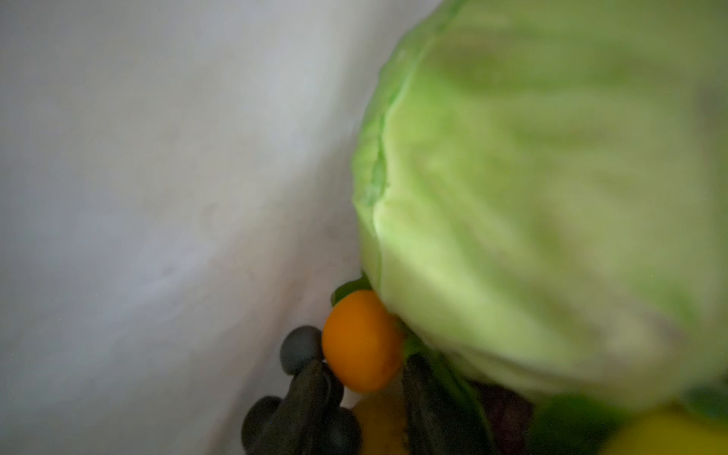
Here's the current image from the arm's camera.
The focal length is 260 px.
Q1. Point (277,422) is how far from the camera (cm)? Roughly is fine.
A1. 6 cm

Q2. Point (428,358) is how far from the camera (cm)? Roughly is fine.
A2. 9 cm

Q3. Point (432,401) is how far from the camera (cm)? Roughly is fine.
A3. 7 cm

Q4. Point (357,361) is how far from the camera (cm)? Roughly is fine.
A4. 9 cm

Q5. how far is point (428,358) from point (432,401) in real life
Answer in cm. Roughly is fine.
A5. 2 cm

